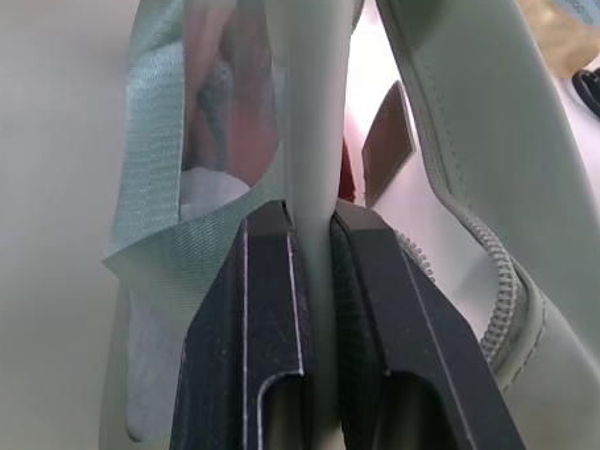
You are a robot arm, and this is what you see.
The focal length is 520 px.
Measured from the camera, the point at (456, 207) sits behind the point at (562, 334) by 2.1 centimeters.
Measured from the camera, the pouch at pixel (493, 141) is 12.3 centimeters away.
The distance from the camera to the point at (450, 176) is 12.0 centimeters.
